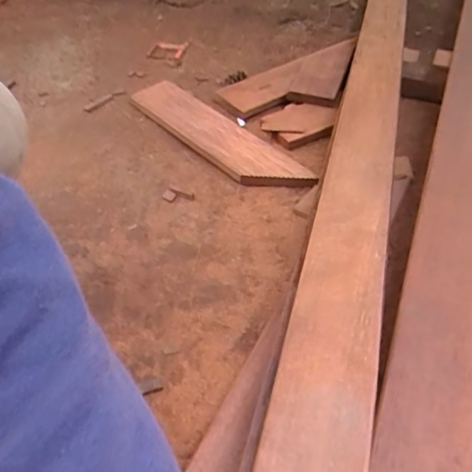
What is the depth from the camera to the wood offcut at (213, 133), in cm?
84.5
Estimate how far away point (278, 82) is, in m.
0.942
